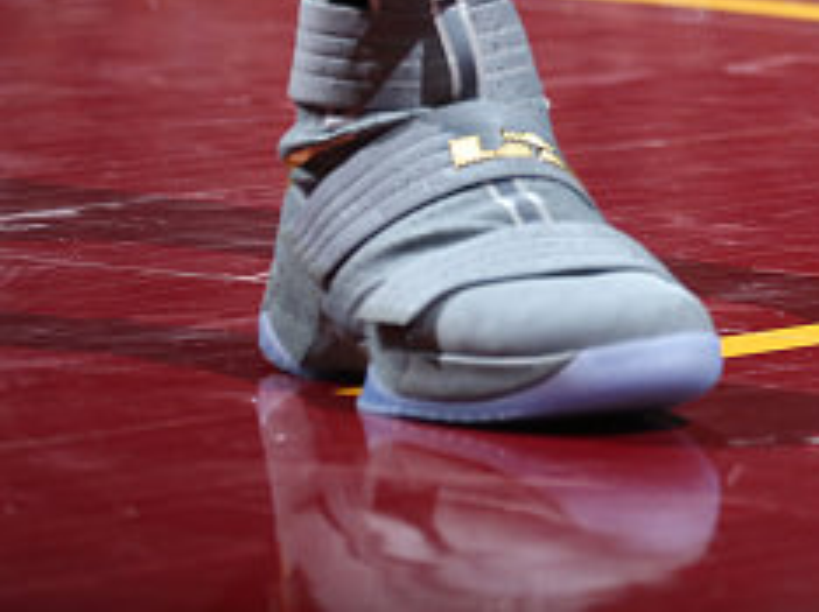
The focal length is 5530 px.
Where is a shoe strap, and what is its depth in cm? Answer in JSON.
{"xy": [488, 267], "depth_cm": 237.1}
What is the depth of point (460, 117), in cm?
245.8
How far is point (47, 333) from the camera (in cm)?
249.3
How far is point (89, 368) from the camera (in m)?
2.42
